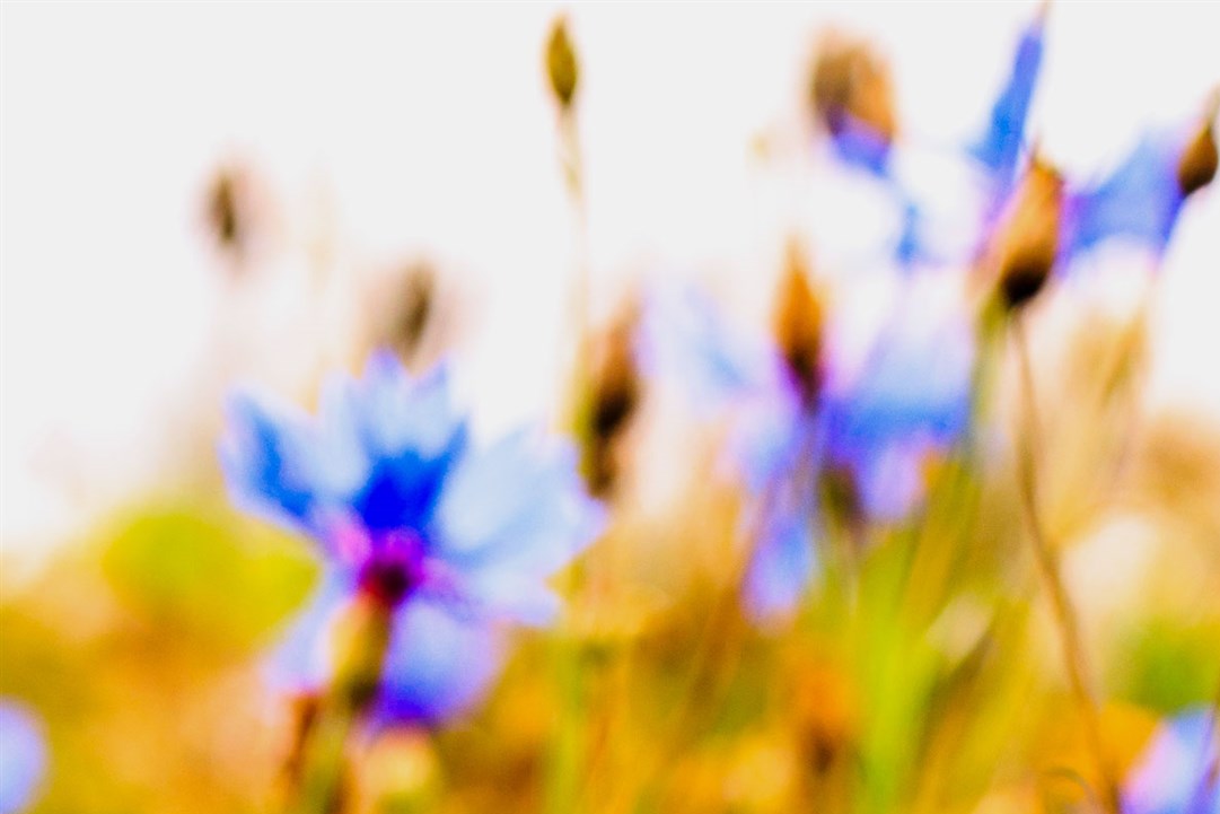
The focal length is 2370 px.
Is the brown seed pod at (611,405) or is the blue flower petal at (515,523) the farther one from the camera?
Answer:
brown seed pod
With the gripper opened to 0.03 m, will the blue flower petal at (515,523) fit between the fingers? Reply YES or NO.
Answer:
YES.
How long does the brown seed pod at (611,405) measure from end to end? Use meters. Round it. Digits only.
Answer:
0.02
